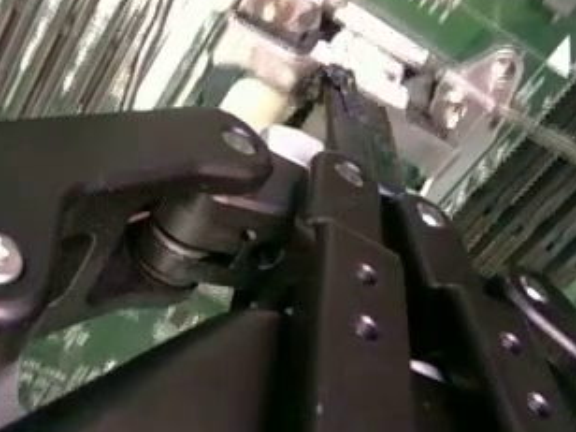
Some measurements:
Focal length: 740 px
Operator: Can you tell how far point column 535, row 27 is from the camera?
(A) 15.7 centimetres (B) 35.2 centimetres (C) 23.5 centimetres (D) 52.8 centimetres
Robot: (A) 15.7 centimetres
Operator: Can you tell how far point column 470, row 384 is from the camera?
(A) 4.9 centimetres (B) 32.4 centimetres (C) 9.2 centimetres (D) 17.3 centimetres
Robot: (C) 9.2 centimetres
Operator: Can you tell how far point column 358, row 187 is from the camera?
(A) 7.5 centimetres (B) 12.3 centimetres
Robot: (B) 12.3 centimetres
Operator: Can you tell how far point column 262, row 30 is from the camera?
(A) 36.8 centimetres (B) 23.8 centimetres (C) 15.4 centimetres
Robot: (C) 15.4 centimetres
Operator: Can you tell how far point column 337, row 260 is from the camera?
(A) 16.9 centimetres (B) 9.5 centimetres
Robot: (B) 9.5 centimetres
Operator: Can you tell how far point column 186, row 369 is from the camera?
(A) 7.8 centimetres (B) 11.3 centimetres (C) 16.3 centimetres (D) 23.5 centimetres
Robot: (A) 7.8 centimetres
